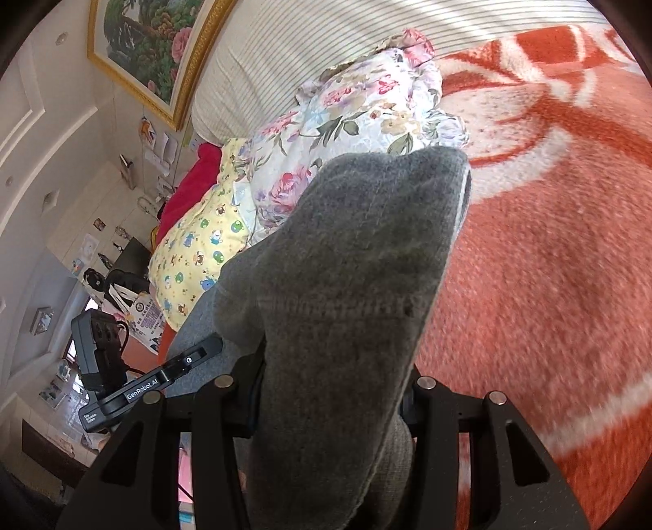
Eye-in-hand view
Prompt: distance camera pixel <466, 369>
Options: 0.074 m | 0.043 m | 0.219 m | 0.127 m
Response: 0.127 m

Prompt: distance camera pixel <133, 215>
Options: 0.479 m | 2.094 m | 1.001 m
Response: 2.094 m

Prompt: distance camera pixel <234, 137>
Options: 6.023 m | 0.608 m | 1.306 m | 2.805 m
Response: 0.608 m

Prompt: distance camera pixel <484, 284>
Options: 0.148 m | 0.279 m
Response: 0.148 m

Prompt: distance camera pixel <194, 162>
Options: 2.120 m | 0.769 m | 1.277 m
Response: 1.277 m

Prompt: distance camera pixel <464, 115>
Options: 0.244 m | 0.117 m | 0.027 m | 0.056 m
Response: 0.244 m

